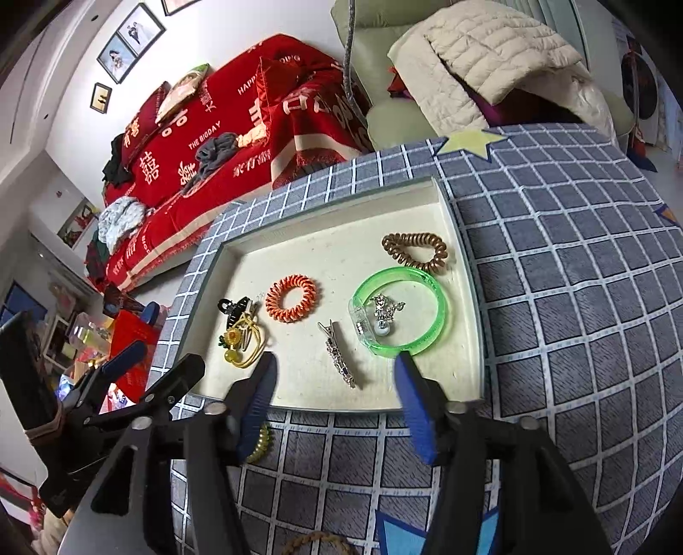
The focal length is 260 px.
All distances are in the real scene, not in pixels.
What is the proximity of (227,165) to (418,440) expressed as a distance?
130.1cm

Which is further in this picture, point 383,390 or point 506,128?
point 506,128

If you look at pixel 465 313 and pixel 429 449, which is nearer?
pixel 429 449

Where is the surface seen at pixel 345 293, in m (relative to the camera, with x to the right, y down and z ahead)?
(0.010, 0.002, 0.237)

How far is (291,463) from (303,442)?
0.069 ft

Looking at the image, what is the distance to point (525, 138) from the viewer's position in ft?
0.81

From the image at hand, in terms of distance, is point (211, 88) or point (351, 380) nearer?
point (351, 380)

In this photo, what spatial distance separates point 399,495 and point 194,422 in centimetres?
13.9

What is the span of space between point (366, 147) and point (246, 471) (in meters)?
0.96

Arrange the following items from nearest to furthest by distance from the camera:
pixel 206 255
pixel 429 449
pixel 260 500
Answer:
pixel 429 449 < pixel 260 500 < pixel 206 255

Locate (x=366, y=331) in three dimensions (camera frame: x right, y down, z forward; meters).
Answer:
(0.025, 0.030, 0.199)

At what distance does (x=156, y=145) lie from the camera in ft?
4.51

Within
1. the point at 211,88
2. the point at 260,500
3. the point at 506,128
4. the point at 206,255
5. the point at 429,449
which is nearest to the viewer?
the point at 429,449

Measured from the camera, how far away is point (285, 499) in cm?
15.3

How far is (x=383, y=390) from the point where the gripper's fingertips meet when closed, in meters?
0.07

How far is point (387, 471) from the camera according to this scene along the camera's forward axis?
0.464 feet

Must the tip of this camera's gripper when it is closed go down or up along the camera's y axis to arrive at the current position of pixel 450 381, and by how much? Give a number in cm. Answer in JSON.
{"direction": "down", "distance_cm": 2.4}

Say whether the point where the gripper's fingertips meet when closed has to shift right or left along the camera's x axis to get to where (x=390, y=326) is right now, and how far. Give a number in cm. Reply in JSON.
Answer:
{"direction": "right", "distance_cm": 4.2}

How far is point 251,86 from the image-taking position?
3.574 feet

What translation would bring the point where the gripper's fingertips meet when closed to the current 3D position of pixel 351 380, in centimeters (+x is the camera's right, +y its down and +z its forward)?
(1.1, 2.8, 5.5)

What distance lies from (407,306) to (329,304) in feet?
0.24

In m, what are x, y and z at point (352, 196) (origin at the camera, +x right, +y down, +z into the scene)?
(0.020, -0.102, 0.268)

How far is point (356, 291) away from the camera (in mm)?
213

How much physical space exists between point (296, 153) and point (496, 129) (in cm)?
70.6

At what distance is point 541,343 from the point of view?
138 mm

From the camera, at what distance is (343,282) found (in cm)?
24.6

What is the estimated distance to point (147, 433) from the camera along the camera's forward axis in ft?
0.20
